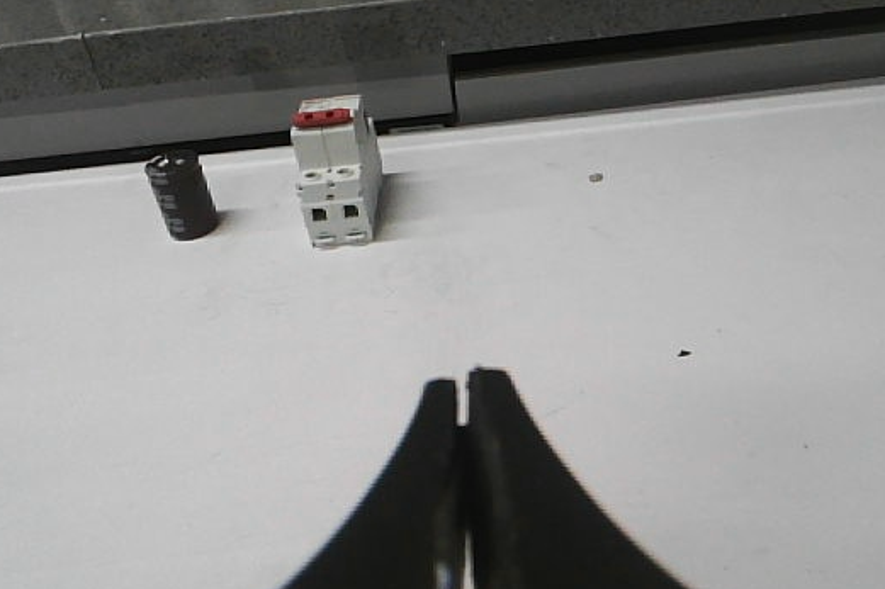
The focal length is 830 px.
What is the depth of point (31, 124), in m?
0.581
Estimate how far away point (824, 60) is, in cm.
56.4
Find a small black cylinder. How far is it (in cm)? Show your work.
Pixel: (177, 175)
Opposite edges: (167, 151), (197, 236)
Size in the image = sqrt((197 - 167)^2 + (236 - 151)^2) = 90 px
Real size ≈ 5.2 cm
Depth = focal length * real size / size in the image = 830 * 5.2 / 90 = 48.0 cm
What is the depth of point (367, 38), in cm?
53.9
